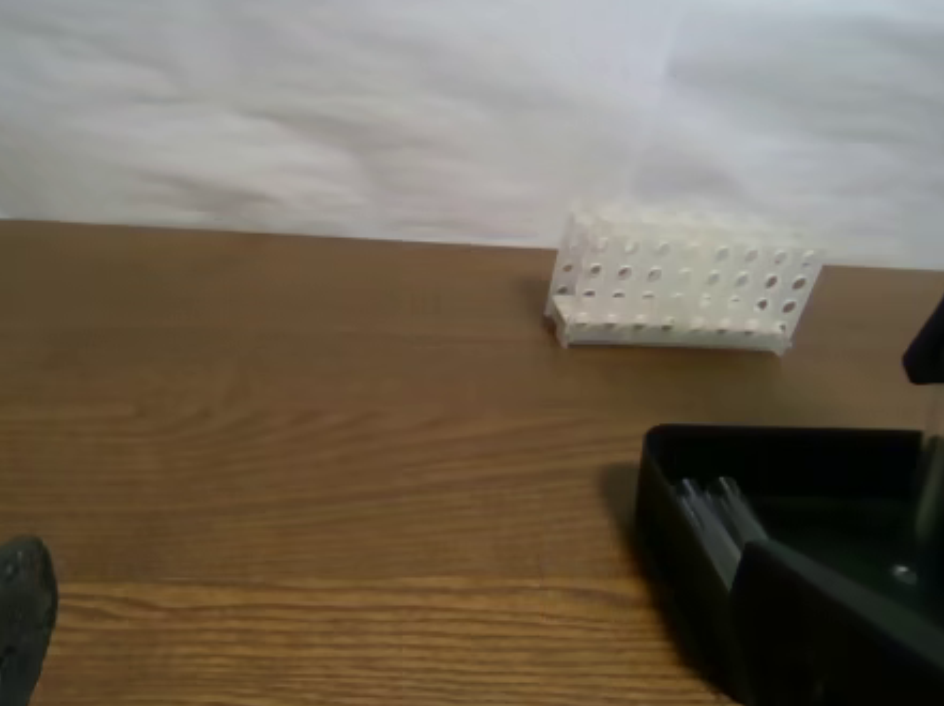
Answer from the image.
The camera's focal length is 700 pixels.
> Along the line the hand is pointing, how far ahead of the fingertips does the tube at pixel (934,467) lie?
0.199 m or so.
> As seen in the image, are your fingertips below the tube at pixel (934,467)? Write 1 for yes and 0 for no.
1.
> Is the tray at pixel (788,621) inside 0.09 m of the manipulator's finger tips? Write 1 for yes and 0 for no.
1
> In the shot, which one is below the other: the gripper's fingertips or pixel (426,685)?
Pixel (426,685) appears below the gripper's fingertips in the shot.
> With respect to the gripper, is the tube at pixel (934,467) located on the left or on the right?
Right, I think.
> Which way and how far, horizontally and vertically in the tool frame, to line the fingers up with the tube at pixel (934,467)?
Go 0.254 m right and 0.131 m down.
